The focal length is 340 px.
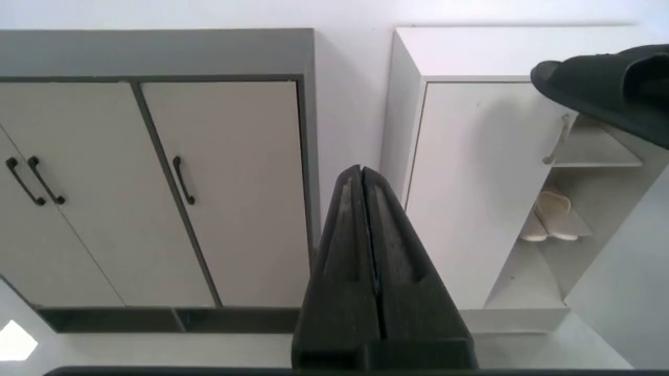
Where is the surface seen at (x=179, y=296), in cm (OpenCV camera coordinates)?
(-34.6, 23.7, 80.3)

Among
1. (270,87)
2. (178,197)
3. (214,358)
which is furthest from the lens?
(214,358)

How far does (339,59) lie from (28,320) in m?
1.057

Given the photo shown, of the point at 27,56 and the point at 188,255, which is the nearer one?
the point at 27,56

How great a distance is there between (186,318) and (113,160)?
0.498m

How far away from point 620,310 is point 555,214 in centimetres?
21.9

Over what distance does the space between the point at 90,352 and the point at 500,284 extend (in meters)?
1.048

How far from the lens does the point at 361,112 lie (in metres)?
0.771

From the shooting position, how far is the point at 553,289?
86.3 centimetres

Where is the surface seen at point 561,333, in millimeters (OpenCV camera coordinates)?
(609, 371, 916)

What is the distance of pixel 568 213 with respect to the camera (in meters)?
0.778

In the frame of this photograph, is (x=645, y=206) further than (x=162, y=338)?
No

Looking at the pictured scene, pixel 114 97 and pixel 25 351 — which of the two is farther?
pixel 25 351

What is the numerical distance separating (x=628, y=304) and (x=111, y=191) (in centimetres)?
99.2

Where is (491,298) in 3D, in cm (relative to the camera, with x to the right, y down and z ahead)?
(39.4, 25.9, 85.5)

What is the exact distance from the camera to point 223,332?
91.4 centimetres

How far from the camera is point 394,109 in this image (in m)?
0.657

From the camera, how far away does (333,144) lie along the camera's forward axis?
0.826 metres

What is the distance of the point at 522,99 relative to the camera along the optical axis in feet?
1.576

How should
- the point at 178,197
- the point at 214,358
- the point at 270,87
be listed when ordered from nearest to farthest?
the point at 270,87 < the point at 178,197 < the point at 214,358

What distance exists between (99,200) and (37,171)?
100mm

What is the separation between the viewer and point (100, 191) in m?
0.608

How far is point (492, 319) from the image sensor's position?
91.8 centimetres
